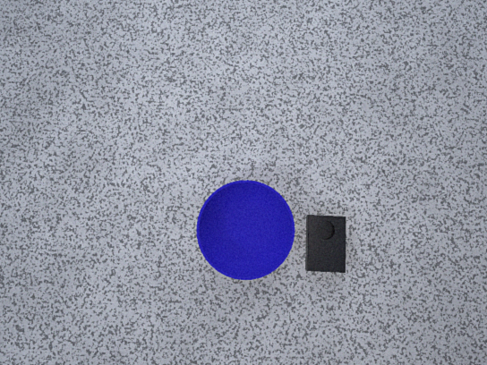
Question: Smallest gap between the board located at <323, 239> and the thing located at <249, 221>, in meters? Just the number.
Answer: 0.022

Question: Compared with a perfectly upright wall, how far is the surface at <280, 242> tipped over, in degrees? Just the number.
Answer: 42

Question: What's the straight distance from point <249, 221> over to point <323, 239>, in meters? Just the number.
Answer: 0.089

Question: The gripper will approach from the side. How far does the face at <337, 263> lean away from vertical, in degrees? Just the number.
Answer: 90

